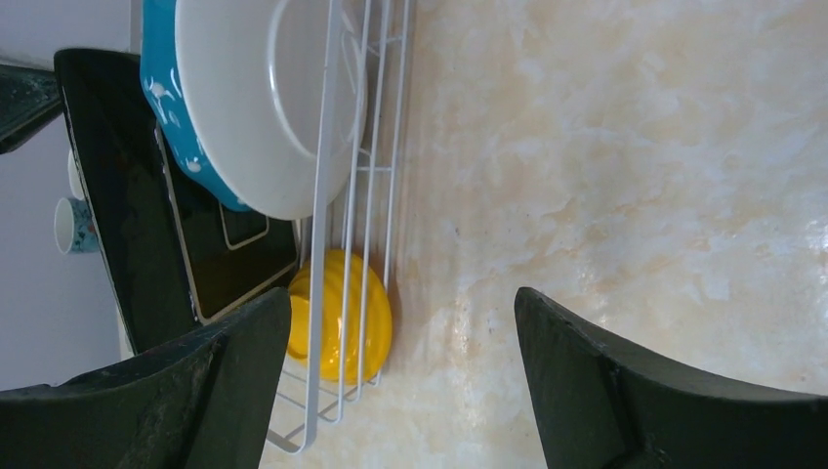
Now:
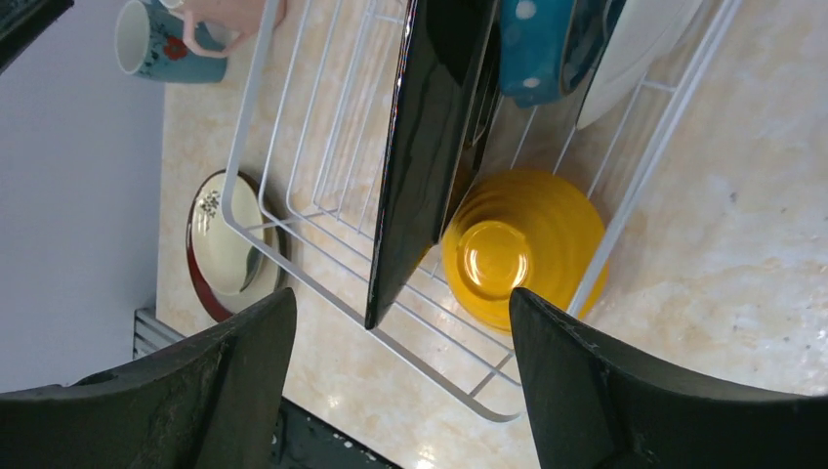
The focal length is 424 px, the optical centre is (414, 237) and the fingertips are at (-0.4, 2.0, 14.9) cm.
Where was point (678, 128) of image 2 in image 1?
[410, 192]
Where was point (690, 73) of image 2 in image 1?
[398, 154]
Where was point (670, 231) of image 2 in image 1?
[431, 268]
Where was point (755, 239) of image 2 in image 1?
[478, 258]
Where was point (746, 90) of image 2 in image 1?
[440, 155]
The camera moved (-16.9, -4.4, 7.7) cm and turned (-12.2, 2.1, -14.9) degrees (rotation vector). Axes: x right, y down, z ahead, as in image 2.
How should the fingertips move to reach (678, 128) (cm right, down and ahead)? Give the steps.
Same point in image 1: (410, 192)
Lens distortion: small
Without the rotation = (410, 192) rotated by (12.2, -2.1, 14.9) degrees = (418, 97)
Parallax in x = 418 − 678 = -260 px
Pixels from centre = 418 − 414 = 4 px
Depth = (focal length × move right − pixels from centre × move ahead) / parallax = (424 × (-16.9) − 4 × 7.7) / (-260) = (-7165.6 − 30.8) / (-260) = -7196.4 / (-260) = 27.7 cm
Right of the camera ≈ 17.5 cm
Down from the camera ≈ -7.2 cm
Offset = (right, down, depth) − fingertips = (17.5, -7.2, 27.7) − (-0.4, 2.0, 14.9) = (17.9, -9.2, 12.8) cm
If I closed now, would that point be between the fingertips? no
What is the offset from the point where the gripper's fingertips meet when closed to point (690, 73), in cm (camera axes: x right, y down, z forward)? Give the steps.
Same point in image 1: (398, 154)
Lens distortion: small
Without the rotation = (398, 154) rotated by (12.2, -2.1, 14.9) degrees = (417, 52)
Parallax in x = 417 − 690 = -273 px
Pixels from centre = 417 − 414 = 3 px
Depth = (focal length × move right − pixels from centre × move ahead) / parallax = (424 × (-16.9) − 3 × 7.7) / (-273) = (-7165.6 − 23.1) / (-273) = -7188.7 / (-273) = 26.3 cm
Right of the camera ≈ 17.4 cm
Down from the camera ≈ -10.3 cm
Offset = (right, down, depth) − fingertips = (17.4, -10.3, 26.3) − (-0.4, 2.0, 14.9) = (17.8, -12.3, 11.4) cm
If I closed now, would that point be between the fingertips? no
